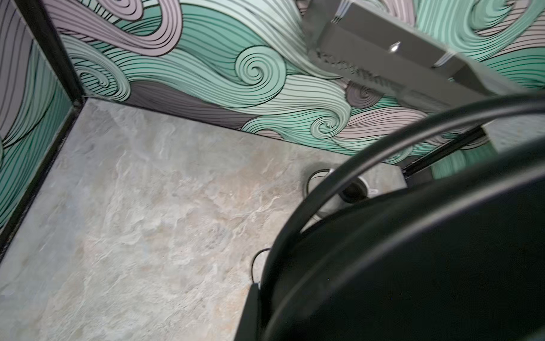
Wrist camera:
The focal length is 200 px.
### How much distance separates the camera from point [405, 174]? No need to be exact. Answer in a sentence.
The scene depth at point [405, 174] is 0.92 meters.

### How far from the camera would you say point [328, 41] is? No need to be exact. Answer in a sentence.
The scene depth at point [328, 41] is 0.32 meters.

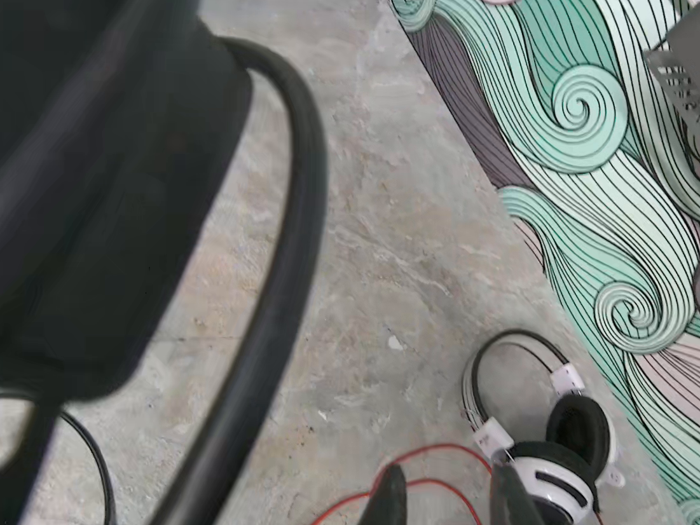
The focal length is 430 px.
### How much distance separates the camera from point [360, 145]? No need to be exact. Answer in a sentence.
The scene depth at point [360, 145] is 0.63 meters.

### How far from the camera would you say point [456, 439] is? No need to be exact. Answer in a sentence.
The scene depth at point [456, 439] is 0.50 meters.

